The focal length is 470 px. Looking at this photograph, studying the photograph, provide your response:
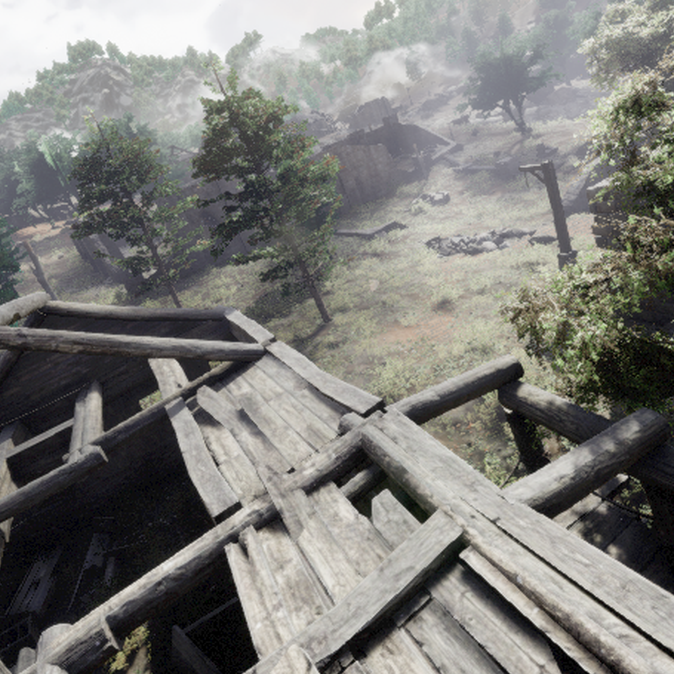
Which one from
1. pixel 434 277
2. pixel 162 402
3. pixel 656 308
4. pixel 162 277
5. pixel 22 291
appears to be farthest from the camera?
pixel 22 291

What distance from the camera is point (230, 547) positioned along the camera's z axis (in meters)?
5.86

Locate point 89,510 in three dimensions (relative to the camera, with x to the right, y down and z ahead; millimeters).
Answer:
(-7488, 5159, 14614)

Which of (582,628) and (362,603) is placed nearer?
(582,628)

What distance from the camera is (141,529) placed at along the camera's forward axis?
545 inches

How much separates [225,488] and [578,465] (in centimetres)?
451

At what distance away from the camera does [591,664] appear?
3.74m

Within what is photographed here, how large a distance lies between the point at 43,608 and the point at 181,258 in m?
18.4

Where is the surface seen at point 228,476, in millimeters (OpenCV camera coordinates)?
(-1628, 2047, 7261)

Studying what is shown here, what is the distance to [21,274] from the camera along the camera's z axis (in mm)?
47717

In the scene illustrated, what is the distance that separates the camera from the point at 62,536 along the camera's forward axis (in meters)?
13.4

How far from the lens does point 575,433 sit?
677 centimetres

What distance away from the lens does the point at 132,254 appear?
47.2 meters

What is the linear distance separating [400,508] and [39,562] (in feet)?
40.6

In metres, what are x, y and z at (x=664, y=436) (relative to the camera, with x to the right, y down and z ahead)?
(3.88, 1.14, 5.87)

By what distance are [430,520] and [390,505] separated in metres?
0.65

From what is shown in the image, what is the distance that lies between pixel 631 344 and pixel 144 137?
78.2m

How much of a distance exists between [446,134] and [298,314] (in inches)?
1715

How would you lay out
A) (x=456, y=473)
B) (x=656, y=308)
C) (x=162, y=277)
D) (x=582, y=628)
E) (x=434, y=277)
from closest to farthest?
(x=582, y=628) → (x=456, y=473) → (x=656, y=308) → (x=434, y=277) → (x=162, y=277)

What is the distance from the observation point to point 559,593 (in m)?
4.09

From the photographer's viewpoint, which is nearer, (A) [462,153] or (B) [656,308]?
(B) [656,308]

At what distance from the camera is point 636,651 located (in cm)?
359

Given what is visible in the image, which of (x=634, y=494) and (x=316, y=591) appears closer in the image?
(x=316, y=591)
